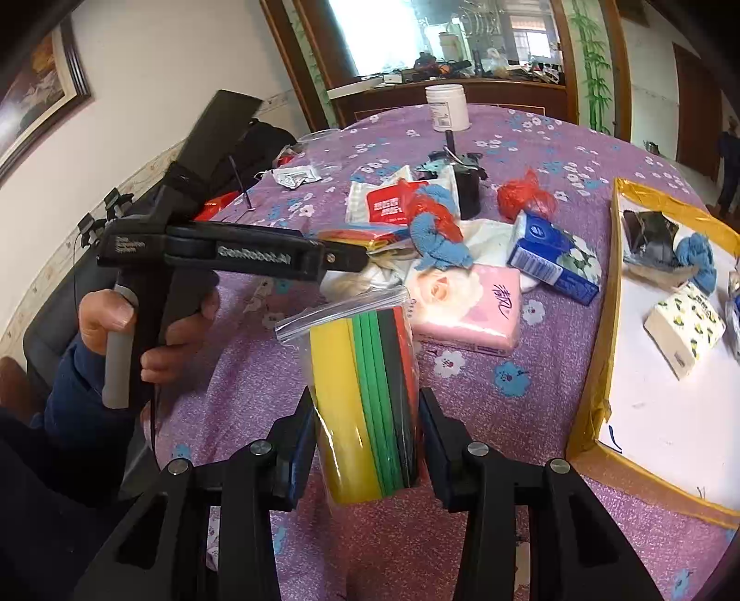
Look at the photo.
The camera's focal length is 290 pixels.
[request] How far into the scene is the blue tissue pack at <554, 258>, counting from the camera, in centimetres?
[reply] 15.6 cm
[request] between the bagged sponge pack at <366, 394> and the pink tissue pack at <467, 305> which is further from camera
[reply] the pink tissue pack
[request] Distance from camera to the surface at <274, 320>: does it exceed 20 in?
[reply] no
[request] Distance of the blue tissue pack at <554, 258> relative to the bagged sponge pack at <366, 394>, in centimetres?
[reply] 15.3 cm
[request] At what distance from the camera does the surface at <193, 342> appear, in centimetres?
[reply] 17.0 cm
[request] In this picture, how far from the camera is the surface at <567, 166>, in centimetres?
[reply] 30.9 cm
